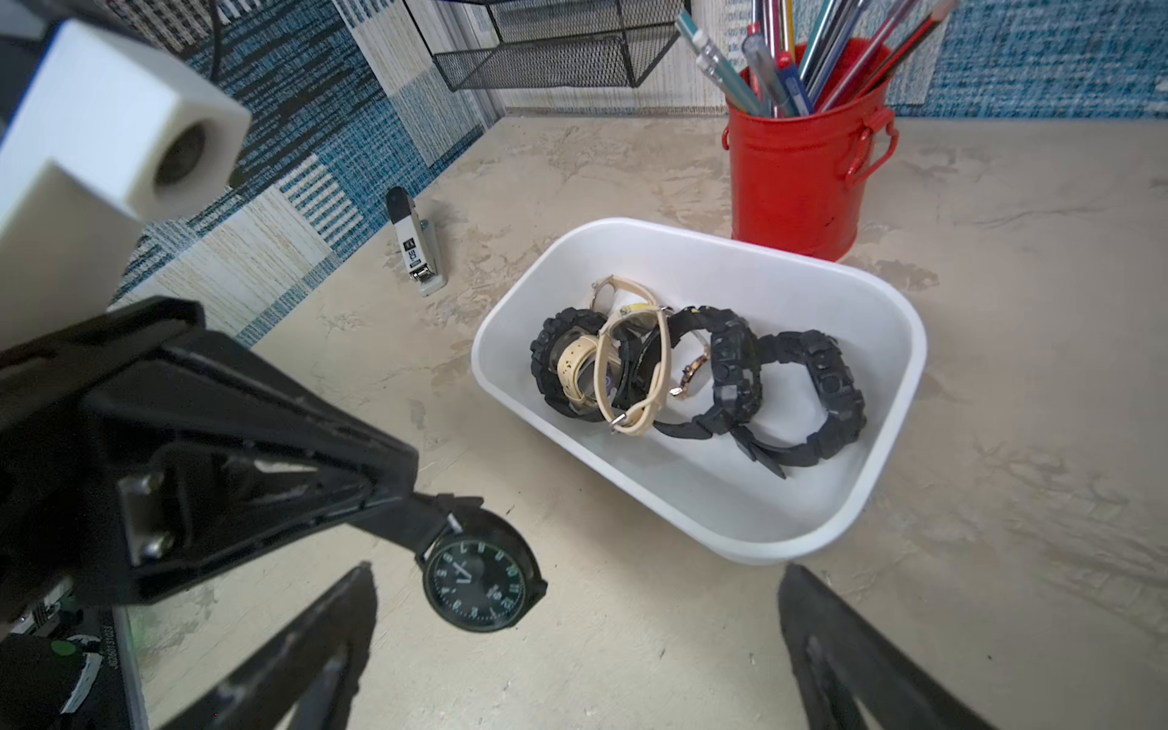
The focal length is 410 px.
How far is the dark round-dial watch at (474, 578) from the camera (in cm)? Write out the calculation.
Actual size ~ 4.7 cm
Edges: (438, 614), (518, 535)
Apparent size = sqrt((518 - 438)**2 + (614 - 535)**2) = 112 px
Depth = focal length * actual size / apparent size = 410 * 4.7 / 112 = 17.2 cm
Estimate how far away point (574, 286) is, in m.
0.35
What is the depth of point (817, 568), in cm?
21.2
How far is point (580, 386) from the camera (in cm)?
28.4
